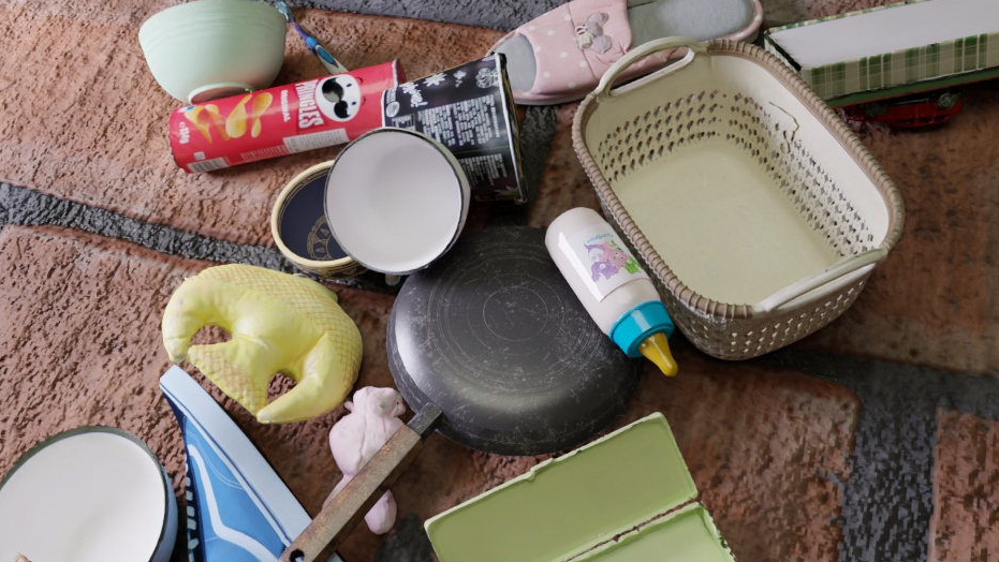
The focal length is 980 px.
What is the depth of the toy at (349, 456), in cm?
75.7
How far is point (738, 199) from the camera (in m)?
0.695
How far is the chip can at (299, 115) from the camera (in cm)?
96.6
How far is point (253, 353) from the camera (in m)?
0.783
